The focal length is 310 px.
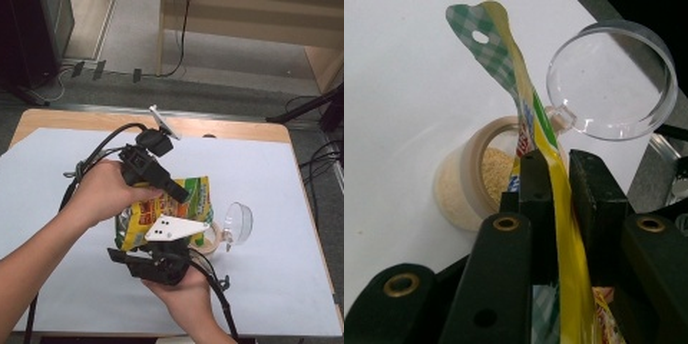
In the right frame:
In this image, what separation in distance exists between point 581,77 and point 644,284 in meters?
0.164

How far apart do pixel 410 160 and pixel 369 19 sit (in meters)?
0.130

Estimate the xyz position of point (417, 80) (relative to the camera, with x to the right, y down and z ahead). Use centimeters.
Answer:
(-9.0, -8.4, 28.9)

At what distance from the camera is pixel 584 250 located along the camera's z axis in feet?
0.280

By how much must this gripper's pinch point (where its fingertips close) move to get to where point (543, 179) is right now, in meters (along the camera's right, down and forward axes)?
(-0.006, 0.000, -0.018)

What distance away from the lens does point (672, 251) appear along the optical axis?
6.2 centimetres

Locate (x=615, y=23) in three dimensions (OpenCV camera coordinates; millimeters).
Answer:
(55, -82, 169)

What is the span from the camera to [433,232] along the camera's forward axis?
27.2 centimetres

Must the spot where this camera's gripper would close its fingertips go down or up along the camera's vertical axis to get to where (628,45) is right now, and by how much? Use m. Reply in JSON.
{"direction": "up", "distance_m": 0.073}

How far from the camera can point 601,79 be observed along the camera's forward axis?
0.651 feet

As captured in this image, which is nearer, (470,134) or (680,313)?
(680,313)

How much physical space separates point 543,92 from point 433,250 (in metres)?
0.207

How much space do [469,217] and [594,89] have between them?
0.448ft

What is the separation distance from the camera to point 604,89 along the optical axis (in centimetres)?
20.2

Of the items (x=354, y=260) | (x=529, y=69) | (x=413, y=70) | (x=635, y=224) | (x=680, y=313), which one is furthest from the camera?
(x=529, y=69)

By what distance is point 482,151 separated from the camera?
0.669ft

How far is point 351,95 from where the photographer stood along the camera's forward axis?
261 millimetres

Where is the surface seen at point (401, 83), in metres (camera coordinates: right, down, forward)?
(-0.102, -0.079, 0.282)

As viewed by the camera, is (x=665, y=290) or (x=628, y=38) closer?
(x=665, y=290)

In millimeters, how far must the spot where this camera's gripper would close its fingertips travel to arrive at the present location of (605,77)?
115

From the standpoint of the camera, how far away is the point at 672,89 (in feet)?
0.573

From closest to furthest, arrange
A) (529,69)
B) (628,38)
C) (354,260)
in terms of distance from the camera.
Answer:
(628,38) → (354,260) → (529,69)

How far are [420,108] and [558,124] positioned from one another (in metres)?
0.132

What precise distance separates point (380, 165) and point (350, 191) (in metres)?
0.030

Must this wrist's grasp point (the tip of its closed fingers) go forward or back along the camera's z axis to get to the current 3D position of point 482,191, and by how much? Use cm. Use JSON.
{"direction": "forward", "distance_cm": 9.0}

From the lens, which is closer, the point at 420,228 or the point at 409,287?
the point at 409,287

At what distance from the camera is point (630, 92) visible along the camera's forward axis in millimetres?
195
